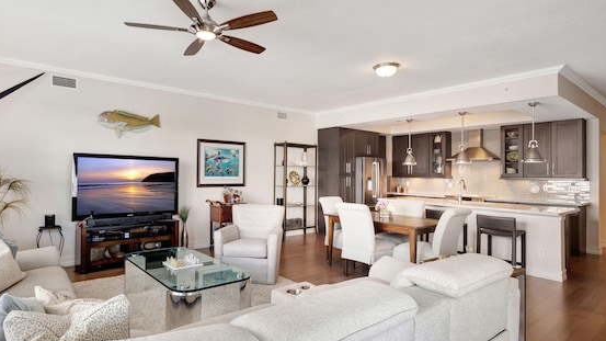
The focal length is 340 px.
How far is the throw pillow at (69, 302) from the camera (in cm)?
153.7
